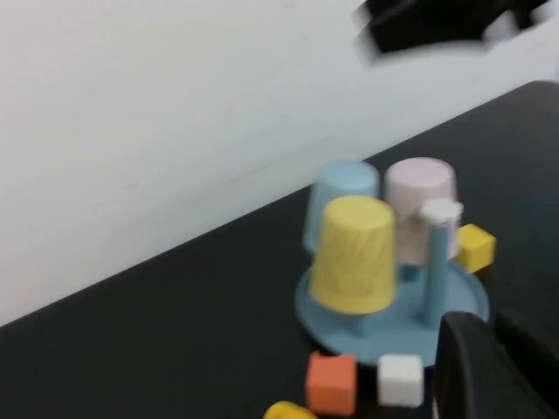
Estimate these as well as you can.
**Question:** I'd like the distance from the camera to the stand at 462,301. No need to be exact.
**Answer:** 61 cm

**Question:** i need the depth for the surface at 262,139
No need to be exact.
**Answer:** 73 cm

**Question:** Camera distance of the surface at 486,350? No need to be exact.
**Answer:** 9 cm

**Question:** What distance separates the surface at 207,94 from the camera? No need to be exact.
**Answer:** 65 cm

